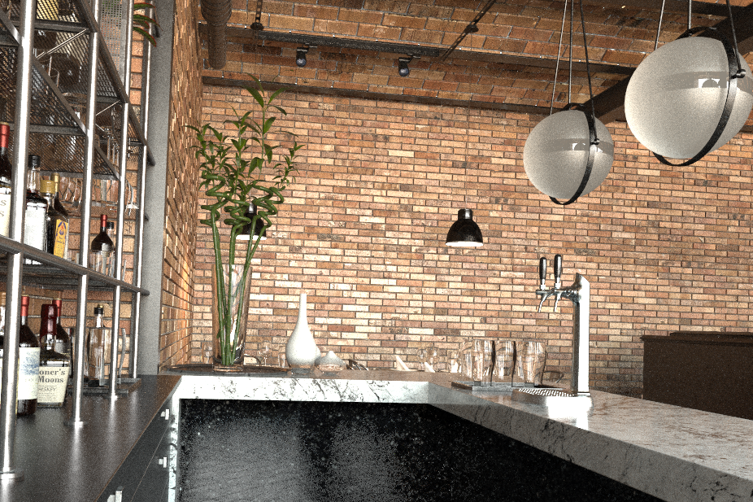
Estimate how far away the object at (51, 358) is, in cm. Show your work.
Edge pixels: (56, 304), (51, 406)
True span ≈ 28.0 cm
Span in the image = √((56 - 51)² + (406 - 304)²) = 102 px
Focal length ≈ 720 px
Depth = focal length · true span / span in the image = 720 · 28.0 / 102 = 197.6 cm
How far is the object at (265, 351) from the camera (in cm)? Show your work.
Edge pixels: (265, 340), (264, 366)
True span ≈ 19.8 cm
Span in the image = √((265 - 264)² + (366 - 340)²) = 26 px
Depth = focal length · true span / span in the image = 720 · 19.8 / 26 = 548.3 cm
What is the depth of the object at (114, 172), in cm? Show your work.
Edge pixels: (109, 137), (117, 202)
True span ≈ 22.5 cm
Span in the image = √((117 - 109)² + (202 - 137)²) = 65 px
Depth = focal length · true span / span in the image = 720 · 22.5 / 65 = 249.2 cm
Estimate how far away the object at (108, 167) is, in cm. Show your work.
Edge pixels: (97, 134), (112, 200)
True span ≈ 22.3 cm
Span in the image = √((112 - 97)² + (200 - 134)²) = 68 px
Depth = focal length · true span / span in the image = 720 · 22.3 / 68 = 236.1 cm
